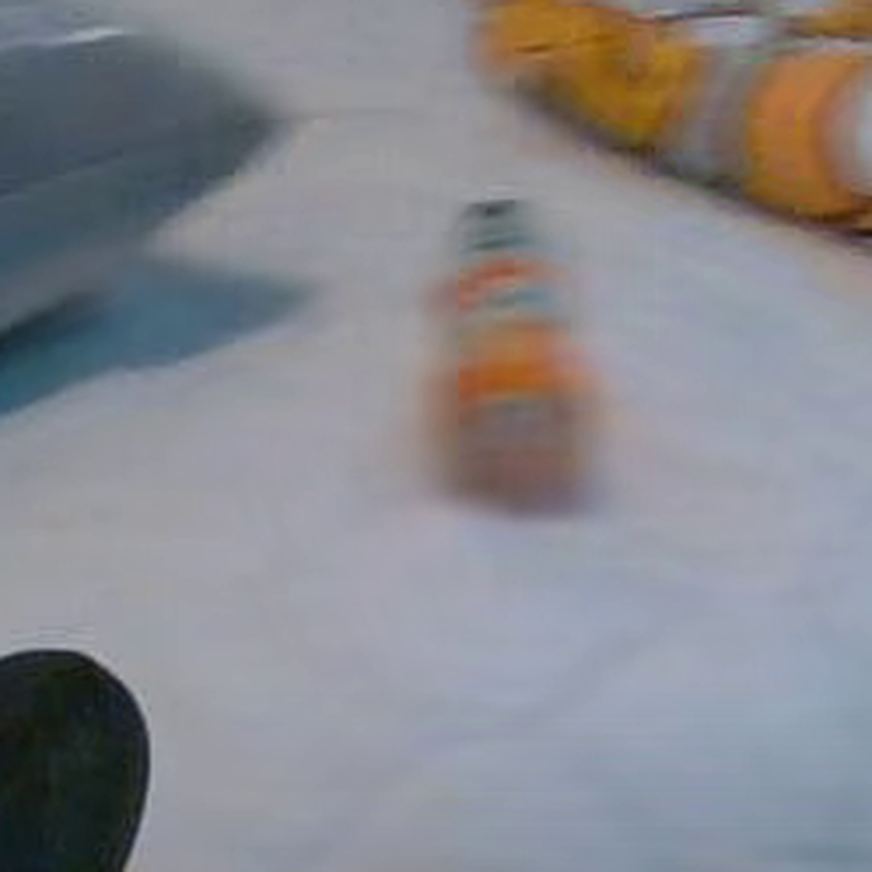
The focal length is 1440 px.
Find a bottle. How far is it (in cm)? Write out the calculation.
Pixel: (509, 376)
Edge pixels: (443, 355), (576, 355)
Size in the image = 576 - 443 = 133 px
Actual size: about 4.9 cm
Depth = focal length * actual size / size in the image = 1440 * 4.9 / 133 = 53.1 cm
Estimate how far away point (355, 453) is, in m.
0.53
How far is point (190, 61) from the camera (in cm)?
55.8
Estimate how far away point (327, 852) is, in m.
0.41
